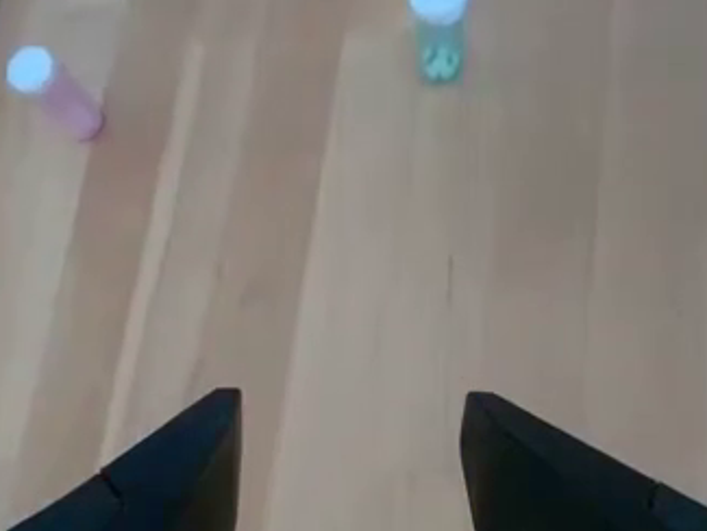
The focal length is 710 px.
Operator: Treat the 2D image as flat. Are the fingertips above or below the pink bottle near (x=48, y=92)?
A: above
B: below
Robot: B
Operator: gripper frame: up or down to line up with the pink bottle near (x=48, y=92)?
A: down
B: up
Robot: B
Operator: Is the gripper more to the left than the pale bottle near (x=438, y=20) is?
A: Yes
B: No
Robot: A
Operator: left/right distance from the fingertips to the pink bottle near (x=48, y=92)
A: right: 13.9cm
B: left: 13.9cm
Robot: B
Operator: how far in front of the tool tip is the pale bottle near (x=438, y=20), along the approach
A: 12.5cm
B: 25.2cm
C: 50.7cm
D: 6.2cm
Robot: B
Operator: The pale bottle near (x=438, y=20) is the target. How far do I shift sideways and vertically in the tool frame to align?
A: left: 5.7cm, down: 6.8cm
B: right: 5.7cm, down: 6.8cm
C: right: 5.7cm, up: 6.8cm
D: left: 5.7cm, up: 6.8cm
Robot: C
